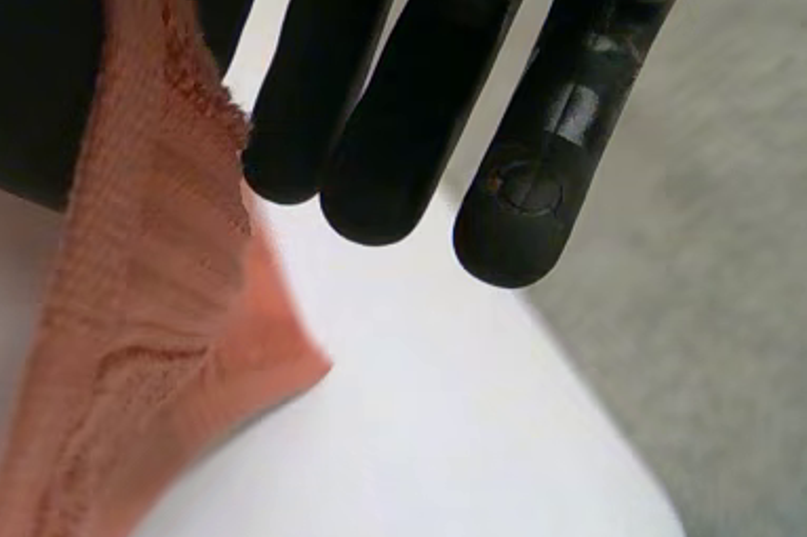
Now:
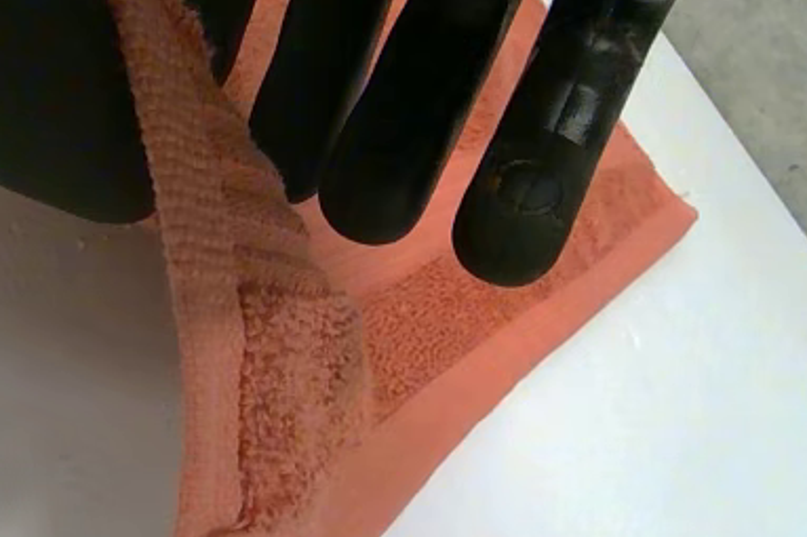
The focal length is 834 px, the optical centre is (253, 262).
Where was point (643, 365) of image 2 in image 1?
[349, 487]
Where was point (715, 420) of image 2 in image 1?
[414, 524]
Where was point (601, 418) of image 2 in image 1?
[302, 534]
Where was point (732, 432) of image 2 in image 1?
[429, 533]
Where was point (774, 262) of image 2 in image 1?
[505, 379]
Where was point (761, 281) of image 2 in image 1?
[487, 398]
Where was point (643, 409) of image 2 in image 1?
[343, 523]
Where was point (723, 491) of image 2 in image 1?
out of view
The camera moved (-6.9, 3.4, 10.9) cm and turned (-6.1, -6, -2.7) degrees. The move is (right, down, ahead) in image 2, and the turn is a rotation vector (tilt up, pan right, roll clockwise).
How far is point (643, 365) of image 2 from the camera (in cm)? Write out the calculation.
In image 1: (349, 487)
Lens distortion: small
With the camera's turn undone = (349, 487) rotated by (6.1, 6, 2.7) degrees = (427, 403)
Disparity in x = 427 - 643 = -216 px
Pixels from centre = 427 - 253 = 174 px
Depth = (focal length × move right - pixels from centre × move ahead) / disparity = (834 × (-6.9) - 174 × 10.9) / (-216) = (-5754.6 - 1896.6) / (-216) = -7651.2 / (-216) = 35.4 cm
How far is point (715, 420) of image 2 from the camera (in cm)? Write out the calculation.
In image 1: (414, 524)
Lens distortion: small
With the camera's turn undone = (414, 524) rotated by (6.1, 6, 2.7) degrees = (490, 444)
Disparity in x = 490 - 715 = -225 px
Pixels from centre = 490 - 253 = 237 px
Depth = (focal length × move right - pixels from centre × move ahead) / disparity = (834 × (-6.9) - 237 × 10.9) / (-225) = (-5754.6 - 2583.3) / (-225) = -8337.9 / (-225) = 37.1 cm
